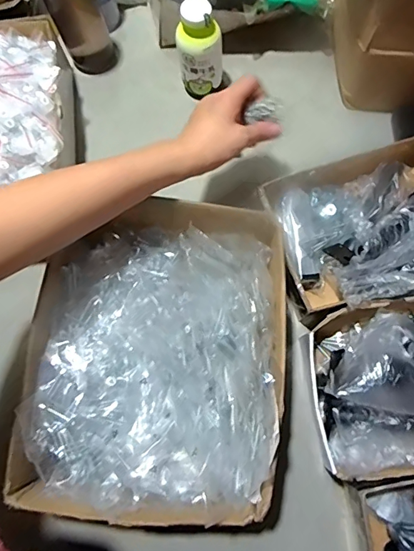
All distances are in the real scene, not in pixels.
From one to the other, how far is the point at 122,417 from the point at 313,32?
629 mm

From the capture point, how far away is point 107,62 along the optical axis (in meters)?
0.68

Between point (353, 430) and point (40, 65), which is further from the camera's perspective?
point (40, 65)

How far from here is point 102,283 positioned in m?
0.52

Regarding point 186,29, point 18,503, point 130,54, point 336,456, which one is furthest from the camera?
point 130,54

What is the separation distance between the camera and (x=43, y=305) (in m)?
0.48

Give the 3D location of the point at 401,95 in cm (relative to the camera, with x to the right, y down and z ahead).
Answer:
(27.4, -25.4, 60.5)

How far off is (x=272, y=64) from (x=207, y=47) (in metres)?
0.14

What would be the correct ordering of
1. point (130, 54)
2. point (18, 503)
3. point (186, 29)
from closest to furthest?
point (18, 503) → point (186, 29) → point (130, 54)

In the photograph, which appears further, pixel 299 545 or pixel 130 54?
pixel 130 54

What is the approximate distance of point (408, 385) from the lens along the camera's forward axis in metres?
0.49

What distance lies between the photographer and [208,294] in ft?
1.64

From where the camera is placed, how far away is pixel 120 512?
42.9 cm

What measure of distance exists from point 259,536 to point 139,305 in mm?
299

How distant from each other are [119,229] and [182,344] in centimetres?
17.3

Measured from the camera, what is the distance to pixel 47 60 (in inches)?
22.79

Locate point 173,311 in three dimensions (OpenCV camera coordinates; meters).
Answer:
(-0.035, 0.038, 0.485)

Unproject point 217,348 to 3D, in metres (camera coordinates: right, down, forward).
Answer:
(0.011, 0.076, 0.472)

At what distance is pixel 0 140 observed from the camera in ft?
1.79

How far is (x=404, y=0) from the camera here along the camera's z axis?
46.8 cm

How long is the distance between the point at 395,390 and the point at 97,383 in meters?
0.32

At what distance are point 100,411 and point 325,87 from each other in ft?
1.77

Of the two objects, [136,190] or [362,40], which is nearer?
[136,190]
